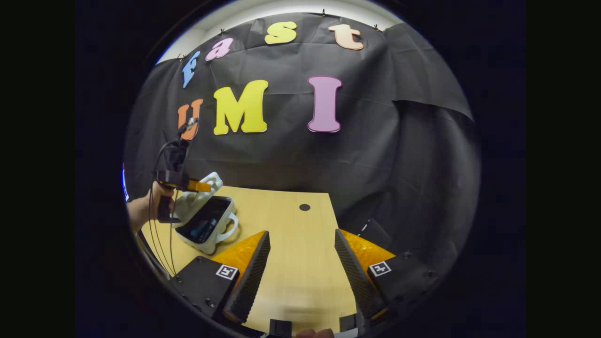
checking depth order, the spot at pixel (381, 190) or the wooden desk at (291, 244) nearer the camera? It looks like the wooden desk at (291, 244) is nearer.
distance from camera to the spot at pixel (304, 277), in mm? About 412 mm from the camera.
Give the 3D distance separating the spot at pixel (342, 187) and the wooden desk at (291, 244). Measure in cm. Somewhere around 50.1 cm.
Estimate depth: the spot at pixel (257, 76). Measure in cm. It's about 59.9 cm away.
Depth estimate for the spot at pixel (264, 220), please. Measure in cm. Roughly 67.2 cm from the viewpoint.
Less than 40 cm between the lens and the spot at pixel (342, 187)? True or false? false
